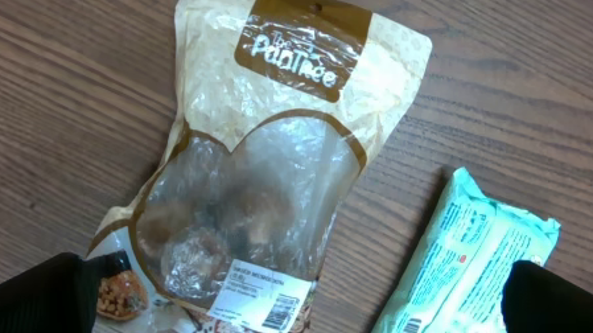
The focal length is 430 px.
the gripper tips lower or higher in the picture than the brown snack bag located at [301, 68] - Lower.
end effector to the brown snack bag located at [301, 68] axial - 6.7 in.
